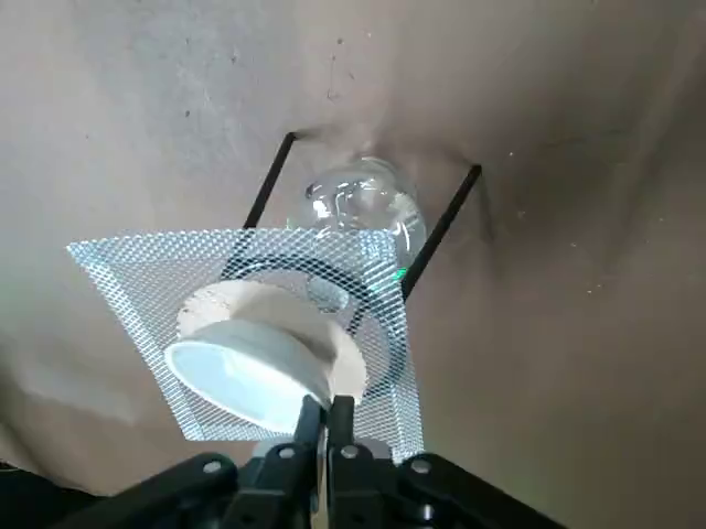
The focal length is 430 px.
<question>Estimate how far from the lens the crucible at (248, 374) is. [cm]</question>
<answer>About 15.7 cm.</answer>
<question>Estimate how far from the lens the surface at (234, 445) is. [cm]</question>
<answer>About 50.4 cm.</answer>
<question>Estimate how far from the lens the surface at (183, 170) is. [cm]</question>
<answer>About 29.1 cm.</answer>
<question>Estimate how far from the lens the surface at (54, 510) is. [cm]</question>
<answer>About 73.3 cm.</answer>
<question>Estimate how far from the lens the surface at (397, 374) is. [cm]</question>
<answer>About 16.3 cm.</answer>
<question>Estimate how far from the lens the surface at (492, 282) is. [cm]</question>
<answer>About 27.8 cm.</answer>
